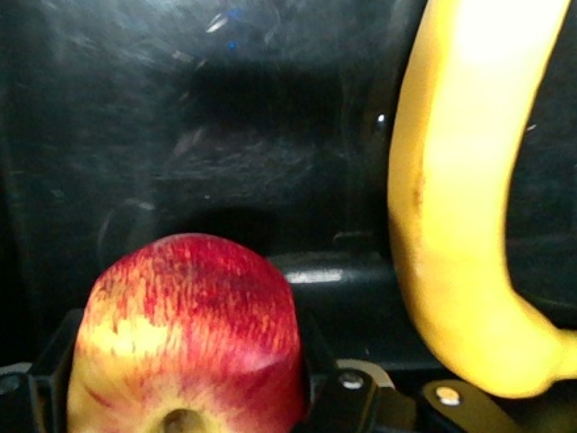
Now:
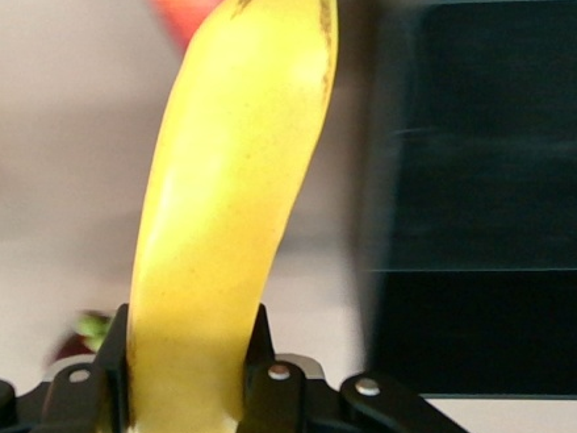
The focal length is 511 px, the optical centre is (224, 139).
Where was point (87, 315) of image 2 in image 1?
out of view
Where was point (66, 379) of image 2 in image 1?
on the gripper
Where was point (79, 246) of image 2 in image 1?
out of view
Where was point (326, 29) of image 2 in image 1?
moved
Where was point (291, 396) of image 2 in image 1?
on the gripper
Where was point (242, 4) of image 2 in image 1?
moved
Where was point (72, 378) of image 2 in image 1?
on the gripper
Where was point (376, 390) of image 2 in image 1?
on the gripper
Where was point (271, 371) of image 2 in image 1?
on the gripper
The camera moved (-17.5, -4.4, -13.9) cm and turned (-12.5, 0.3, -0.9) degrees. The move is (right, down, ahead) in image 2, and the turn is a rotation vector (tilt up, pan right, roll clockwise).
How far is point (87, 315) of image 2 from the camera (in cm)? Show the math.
Match in image 1: out of view, so can't triangulate
Depth by eye ≈ 41.8 cm
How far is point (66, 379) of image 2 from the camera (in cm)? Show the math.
Match in image 1: it moves with the camera, so can't triangulate
Depth by eye ≈ 11.5 cm
